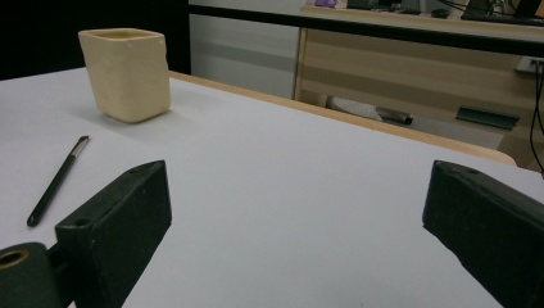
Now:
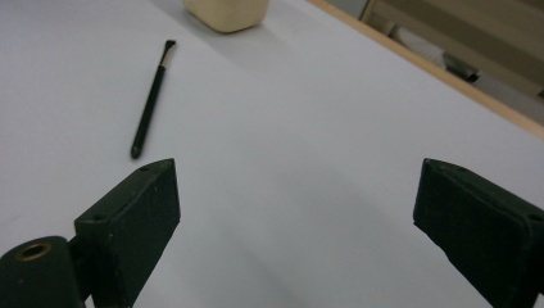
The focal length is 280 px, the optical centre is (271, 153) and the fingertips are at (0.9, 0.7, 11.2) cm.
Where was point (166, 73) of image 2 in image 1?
[75, 159]
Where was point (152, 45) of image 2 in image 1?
[65, 142]
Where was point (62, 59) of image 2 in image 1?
out of view
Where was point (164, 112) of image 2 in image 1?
[69, 187]
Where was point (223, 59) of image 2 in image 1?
[132, 140]
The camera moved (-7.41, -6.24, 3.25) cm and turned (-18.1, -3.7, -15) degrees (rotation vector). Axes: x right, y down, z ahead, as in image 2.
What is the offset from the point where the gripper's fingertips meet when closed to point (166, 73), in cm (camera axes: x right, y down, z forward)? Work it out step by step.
In image 1: (75, 159)
Lens distortion: small
Corrected for the turn = (75, 159) rotated by (18.1, 3.7, 15) degrees = (105, 19)
Parallax in x = 105 - 166 = -61 px
Pixels from centre = 105 - 271 = -166 px
Depth = (focal length · move right - pixels from centre · move ahead) / parallax = (280 · (-7.41) - (-166) · 3.25) / (-61) = (-2074.8 - (-539.5)) / (-61) = -1535.3 / (-61) = 25.2 cm
Right of the camera ≈ -9.5 cm
Down from the camera ≈ -7.3 cm
From the fingertips = (right, down, depth) - fingertips = (-9.5, -7.3, 25.2) - (0.9, 0.7, 11.2) = (-10.4, -8.0, 14.0) cm
Would the fingertips close on that exact spot? no
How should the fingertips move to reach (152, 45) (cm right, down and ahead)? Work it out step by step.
In image 1: (65, 142)
Lens distortion: small
Corrected for the turn = (65, 142) rotated by (18.1, 3.7, 15) degrees = (96, -3)
Parallax in x = 96 - 152 = -56 px
Pixels from centre = 96 - 271 = -175 px
Depth = (focal length · move right - pixels from centre · move ahead) / parallax = (280 · (-7.41) - (-175) · 3.25) / (-56) = (-2074.8 - (-568.75)) / (-56) = -1506.05 / (-56) = 26.9 cm
Right of the camera = (x - centre x) · depth / focal length = (152 - 271) · 26.9 / 280 = -11.4 cm
Down from the camera = (y - centre y) · depth / focal length = (45 - 153) · 26.9 / 280 = -10.4 cm
From the fingertips = (right, down, depth) - fingertips = (-11.4, -10.4, 26.9) - (0.9, 0.7, 11.2) = (-12.3, -11.1, 15.7) cm
Would the fingertips close on that exact spot? no
